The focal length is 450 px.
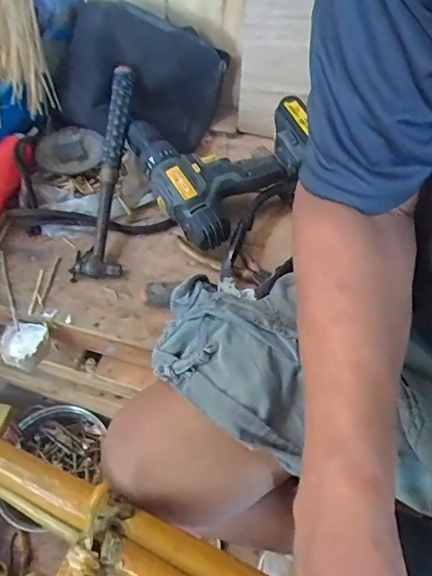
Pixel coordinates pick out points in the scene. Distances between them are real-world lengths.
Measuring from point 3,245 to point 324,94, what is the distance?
0.455 metres

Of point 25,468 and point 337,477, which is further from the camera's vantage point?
point 25,468

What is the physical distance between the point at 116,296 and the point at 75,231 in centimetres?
11.6

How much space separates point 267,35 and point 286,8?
0.041 meters

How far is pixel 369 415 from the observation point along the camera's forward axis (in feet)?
0.778

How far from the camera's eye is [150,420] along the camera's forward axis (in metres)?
0.371

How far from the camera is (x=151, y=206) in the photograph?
0.601 meters

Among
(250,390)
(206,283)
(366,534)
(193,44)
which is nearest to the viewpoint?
(366,534)

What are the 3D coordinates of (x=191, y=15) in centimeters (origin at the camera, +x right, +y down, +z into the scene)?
(-3.5, -39.5, 65.5)

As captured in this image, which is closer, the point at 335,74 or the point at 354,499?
the point at 354,499

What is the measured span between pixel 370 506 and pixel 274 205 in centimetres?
42.8

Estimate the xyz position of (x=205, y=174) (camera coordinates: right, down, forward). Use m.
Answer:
(-0.013, -0.140, 0.554)

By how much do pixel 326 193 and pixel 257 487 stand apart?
244 mm

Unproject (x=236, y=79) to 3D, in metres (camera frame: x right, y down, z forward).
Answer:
(0.030, -0.310, 0.672)

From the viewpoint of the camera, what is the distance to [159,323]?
501 millimetres

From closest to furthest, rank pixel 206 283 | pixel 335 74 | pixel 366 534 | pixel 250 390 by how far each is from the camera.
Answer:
pixel 366 534, pixel 335 74, pixel 250 390, pixel 206 283

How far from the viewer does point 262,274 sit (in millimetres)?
528

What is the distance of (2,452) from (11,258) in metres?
0.261

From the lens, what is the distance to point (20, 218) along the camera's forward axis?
22.68 inches

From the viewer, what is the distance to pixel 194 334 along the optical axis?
1.260 feet

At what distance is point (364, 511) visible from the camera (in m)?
0.211

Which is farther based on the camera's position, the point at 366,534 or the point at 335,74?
the point at 335,74

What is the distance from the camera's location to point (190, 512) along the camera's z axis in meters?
0.367
